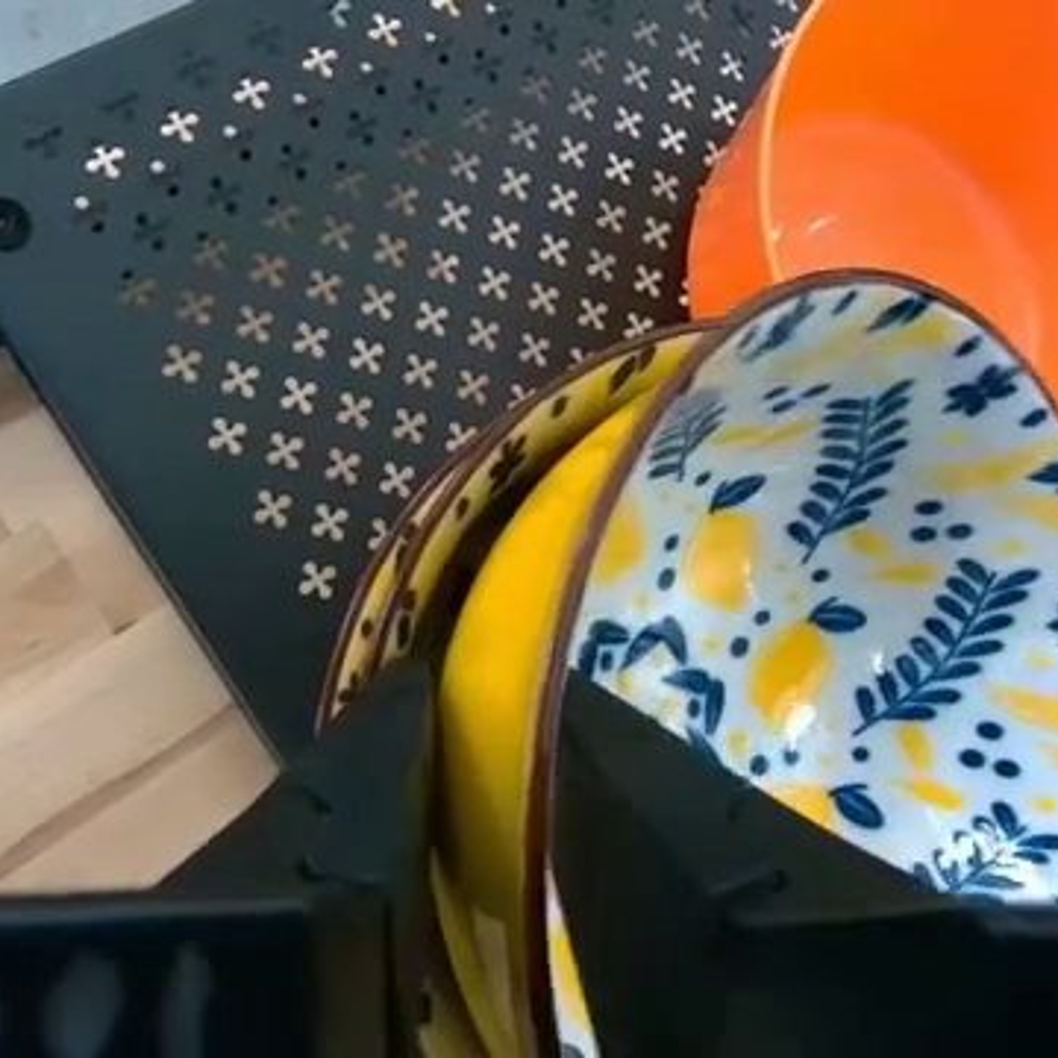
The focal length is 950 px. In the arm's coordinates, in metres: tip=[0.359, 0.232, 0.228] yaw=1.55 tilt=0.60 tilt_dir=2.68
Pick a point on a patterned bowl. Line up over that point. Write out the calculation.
Patterned bowl: at (844, 603)
Going straight down, the gripper lands at: (259, 715)
Gap right in the image ~ 0.069 m
Gap up in the image ~ 0.015 m
Image right, in the arm's axes = (cos(yaw), sin(yaw)) = (cos(1.55), sin(1.55)) = (0.021, 1.000)
Image up, in the arm's axes = (-sin(yaw), cos(yaw)) = (-1.000, 0.021)
Move = gap right * image right + gap up * image up = 0.069 * (0.021, 1.000) + 0.015 * (-1.000, 0.021) = (-0.014, 0.069) m
Goal = tip + move = (0.359, 0.232) + (-0.014, 0.069) = (0.345, 0.301) m
Distance to move = sqrt((-0.014)**2 + 0.069**2) = 0.070 m
Lined up already (within 0.02 m)? 0.070 >= 0.02, so no
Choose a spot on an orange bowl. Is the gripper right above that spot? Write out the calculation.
Orange bowl: at (988, 145)
Going straight down, the gripper lands at: (259, 715)
Gap right in the image ~ 0.138 m
Gap up in the image ~ 0.123 m
Image right, in the arm's axes = (cos(yaw), sin(yaw)) = (cos(1.55), sin(1.55)) = (0.021, 1.000)
Image up, in the arm's axes = (-sin(yaw), cos(yaw)) = (-1.000, 0.021)
Move = gap right * image right + gap up * image up = 0.138 * (0.021, 1.000) + 0.123 * (-1.000, 0.021) = (-0.120, 0.141) m
Goal = tip + move = (0.359, 0.232) + (-0.120, 0.141) = (0.239, 0.373) m
Distance to move = sqrt((-0.120)**2 + 0.141**2) = 0.185 m
Lined up (within 0.02 m)? 0.185 >= 0.02, so no
